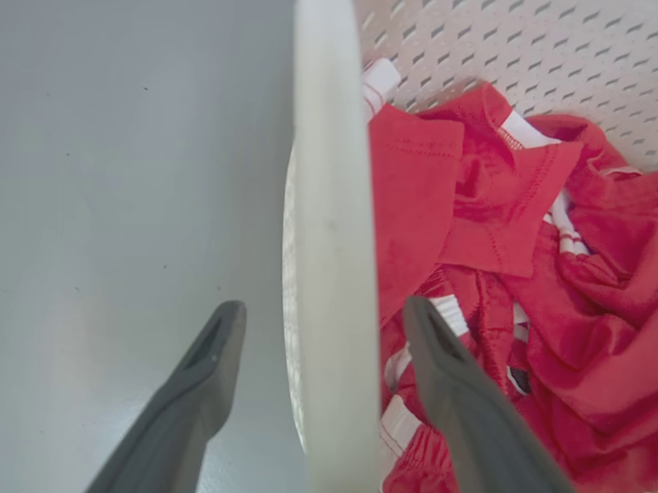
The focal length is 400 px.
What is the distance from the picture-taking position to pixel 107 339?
206 mm

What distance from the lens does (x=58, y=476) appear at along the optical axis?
195 millimetres

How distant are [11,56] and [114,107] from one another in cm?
5.6

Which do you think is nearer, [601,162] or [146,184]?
[146,184]

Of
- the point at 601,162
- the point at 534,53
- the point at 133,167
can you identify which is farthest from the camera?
the point at 601,162

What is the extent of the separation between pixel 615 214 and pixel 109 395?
0.963ft

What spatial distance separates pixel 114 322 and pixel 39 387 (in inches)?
1.84

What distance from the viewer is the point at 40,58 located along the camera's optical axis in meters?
0.21

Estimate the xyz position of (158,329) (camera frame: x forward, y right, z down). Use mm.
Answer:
(212, -91, 44)

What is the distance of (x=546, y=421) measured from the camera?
0.734 feet

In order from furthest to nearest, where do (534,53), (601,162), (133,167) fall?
1. (601,162)
2. (133,167)
3. (534,53)

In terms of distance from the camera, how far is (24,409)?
19.4 cm

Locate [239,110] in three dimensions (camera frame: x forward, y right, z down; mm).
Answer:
(230, -51, -78)

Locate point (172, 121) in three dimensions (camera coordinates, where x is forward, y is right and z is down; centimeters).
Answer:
(22.1, -8.6, -6.9)

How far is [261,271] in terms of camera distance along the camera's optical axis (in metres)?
0.23

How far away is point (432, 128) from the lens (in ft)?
0.63

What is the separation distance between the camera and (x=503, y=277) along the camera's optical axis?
0.21 m

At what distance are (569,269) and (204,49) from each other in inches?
9.51

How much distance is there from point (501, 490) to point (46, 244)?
0.743 ft

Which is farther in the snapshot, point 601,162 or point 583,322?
point 601,162

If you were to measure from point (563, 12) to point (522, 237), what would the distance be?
10.3 cm

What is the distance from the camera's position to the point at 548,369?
212 mm

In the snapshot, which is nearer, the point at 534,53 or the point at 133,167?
the point at 534,53
